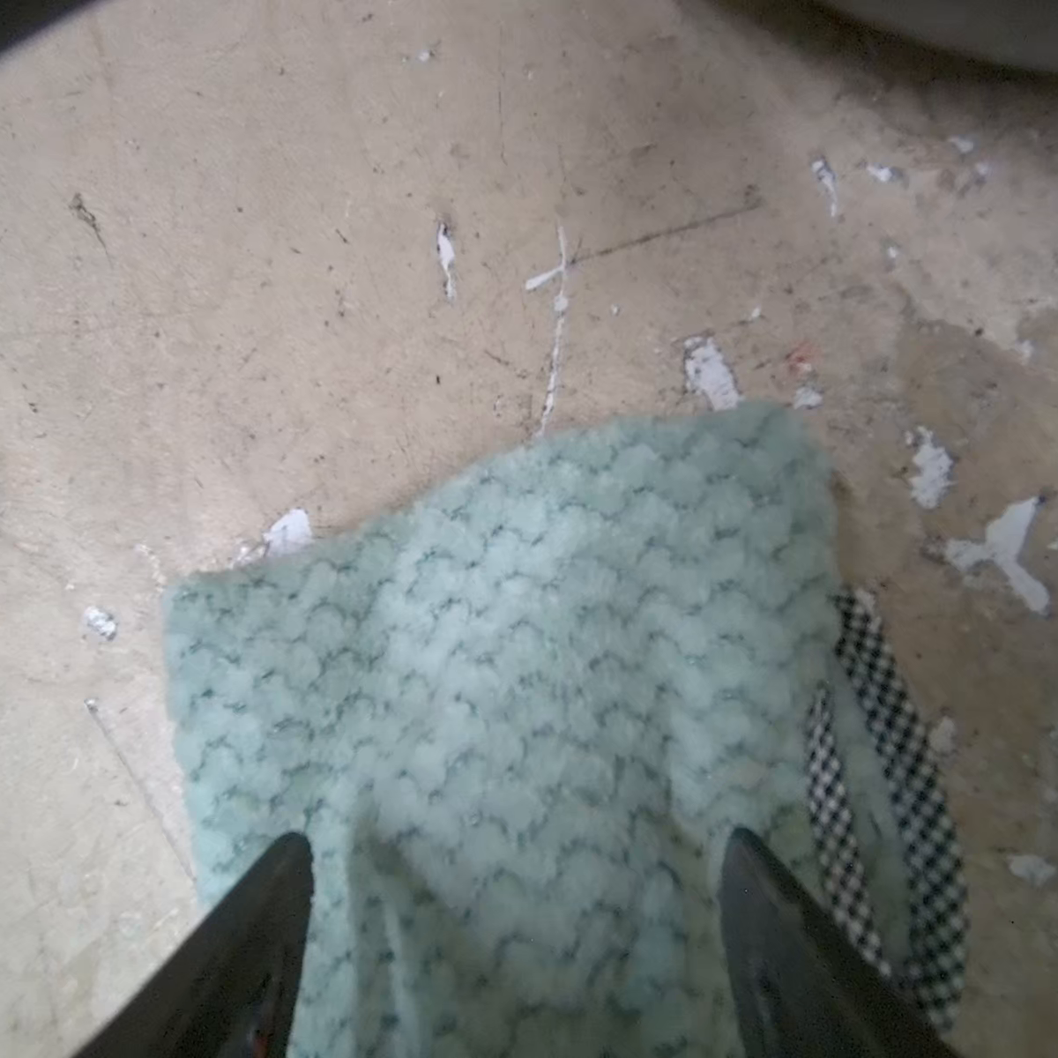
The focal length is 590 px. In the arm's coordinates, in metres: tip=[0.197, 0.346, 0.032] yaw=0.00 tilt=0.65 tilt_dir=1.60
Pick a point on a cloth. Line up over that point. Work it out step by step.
Cloth: at (510, 692)
Going straight down, the gripper lands at: (514, 853)
Gap right in the image ≈ -0.001 m
Gap up in the image ≈ 0.025 m
Image right, in the arm's axes = (cos(yaw), sin(yaw)) = (cos(0.00), sin(0.00)) = (1.000, 0.000)
Image up, in the arm's axes = (-sin(yaw), cos(yaw)) = (0.000, 1.000)
Move = gap right × image right + gap up × image up = -0.001 × (1.000, 0.000) + 0.025 × (0.000, 1.000) = (-0.001, 0.025) m
New position = tip + move = (0.197, 0.346) + (-0.001, 0.025) = (0.196, 0.371) m
Length of the move = √((-0.001)² + 0.025²) = 0.025 m
Already lined up (within 0.02 m)? 0.025 ≥ 0.02, so no
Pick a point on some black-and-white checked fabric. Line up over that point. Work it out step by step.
Black-and-white checked fabric: at (934, 972)
Going straight down, the gripper lands at: (514, 853)
Gap right in the image ≈ 0.078 m
Gap up in the image ≈ -0.023 m
Image right, in the arm's axes = (cos(yaw), sin(yaw)) = (cos(0.00), sin(0.00)) = (1.000, 0.000)
Image up, in the arm's axes = (-sin(yaw), cos(yaw)) = (0.000, 1.000)
Move = gap right × image right + gap up × image up = 0.078 × (1.000, 0.000) + (-0.023) × (0.000, 1.000) = (0.078, -0.023) m
New position = tip + move = (0.197, 0.346) + (0.078, -0.023) = (0.275, 0.323) m
Length of the move = √(0.078² + (-0.023)²) = 0.081 m
Already lined up (within 0.02 m)? 0.081 ≥ 0.02, so no
